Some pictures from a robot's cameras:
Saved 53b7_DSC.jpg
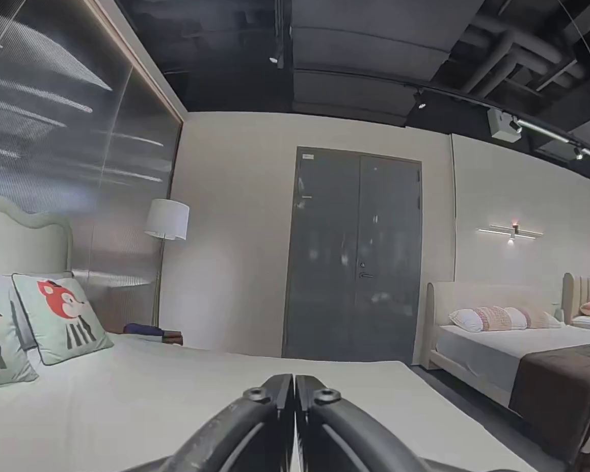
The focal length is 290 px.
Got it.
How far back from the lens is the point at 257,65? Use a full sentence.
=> The camera depth at the point at 257,65 is 3.24m.
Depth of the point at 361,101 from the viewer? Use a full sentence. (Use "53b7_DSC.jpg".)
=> The camera sees the point at 361,101 at a depth of 2.89m.
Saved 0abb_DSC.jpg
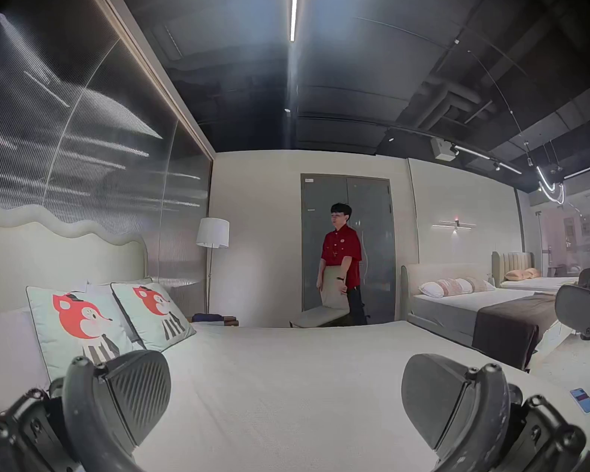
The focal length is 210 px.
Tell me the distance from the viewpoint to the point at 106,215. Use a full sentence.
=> In this image, the depth of the point at 106,215 is roughly 1.01m.
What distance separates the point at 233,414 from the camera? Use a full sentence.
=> Along the camera's viewing axis, the point at 233,414 is 0.41m out.
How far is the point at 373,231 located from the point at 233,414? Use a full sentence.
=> The straight-line distance between the point at 373,231 and the point at 233,414 is 3.03m.
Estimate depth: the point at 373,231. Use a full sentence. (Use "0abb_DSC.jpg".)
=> The camera is separated from the point at 373,231 by 3.07m.
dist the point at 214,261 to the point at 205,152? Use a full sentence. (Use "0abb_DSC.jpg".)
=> In the real scene, the point at 214,261 and the point at 205,152 are separated by 1.63m, point to point.
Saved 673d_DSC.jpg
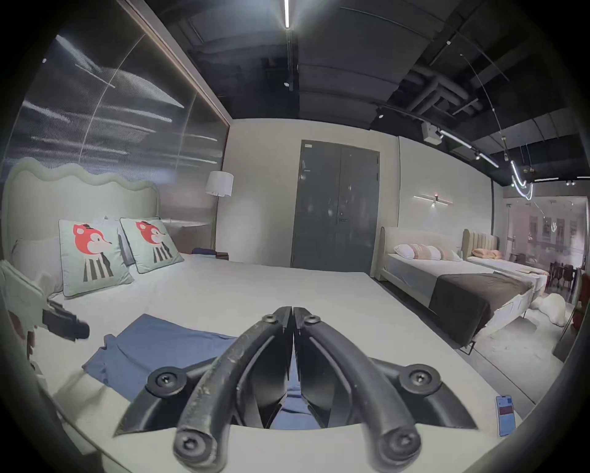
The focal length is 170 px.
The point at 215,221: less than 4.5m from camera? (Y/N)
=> Y.
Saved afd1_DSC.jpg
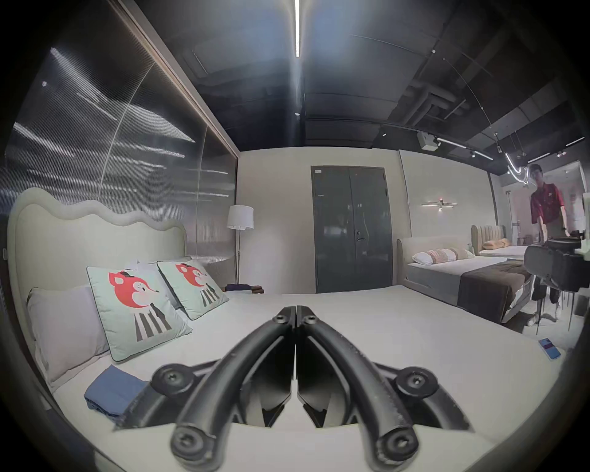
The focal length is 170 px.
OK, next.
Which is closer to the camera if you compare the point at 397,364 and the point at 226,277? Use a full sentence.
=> The point at 397,364 and the point at 226,277 differ in depth, and the closer of them is the point at 397,364.
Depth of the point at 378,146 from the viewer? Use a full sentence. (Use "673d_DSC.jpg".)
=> The point at 378,146 sits 2.72m from the camera.
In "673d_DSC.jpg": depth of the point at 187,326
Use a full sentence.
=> The camera is separated from the point at 187,326 by 0.45m.
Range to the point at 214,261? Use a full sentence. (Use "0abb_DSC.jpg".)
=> Relative to the camera, the point at 214,261 sits at a depth of 2.86m.
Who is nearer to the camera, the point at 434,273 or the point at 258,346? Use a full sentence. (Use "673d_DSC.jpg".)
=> Out of the point at 434,273 and the point at 258,346, closest to the camera is the point at 258,346.
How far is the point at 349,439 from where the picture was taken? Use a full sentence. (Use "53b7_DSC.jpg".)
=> The point at 349,439 has a depth from the camera of 0.06m.
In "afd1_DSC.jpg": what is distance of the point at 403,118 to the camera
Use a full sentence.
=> From where the picture was taken, the point at 403,118 is about 2.67m away.
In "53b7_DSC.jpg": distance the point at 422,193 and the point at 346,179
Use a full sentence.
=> The actual distance between the point at 422,193 and the point at 346,179 is close to 0.90m.
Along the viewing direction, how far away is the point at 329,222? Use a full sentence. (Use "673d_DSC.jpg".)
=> The estimated depth of the point at 329,222 from the camera is 2.87m.
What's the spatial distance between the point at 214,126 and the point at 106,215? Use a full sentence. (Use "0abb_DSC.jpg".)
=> A string stretched from the point at 214,126 to the point at 106,215 would measure 2.96m.
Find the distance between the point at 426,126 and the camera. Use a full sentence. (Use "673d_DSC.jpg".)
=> Relative to the camera, the point at 426,126 sits at a depth of 2.49m.
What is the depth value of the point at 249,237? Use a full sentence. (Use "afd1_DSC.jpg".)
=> The distance between the lens and the point at 249,237 is 2.98m.
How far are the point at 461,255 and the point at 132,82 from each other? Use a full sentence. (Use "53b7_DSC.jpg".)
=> The estimated distance from the point at 132,82 to the point at 461,255 is 3.74m.
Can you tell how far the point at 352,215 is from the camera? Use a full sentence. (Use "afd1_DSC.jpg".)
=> The range from the camera to the point at 352,215 is 2.94m.
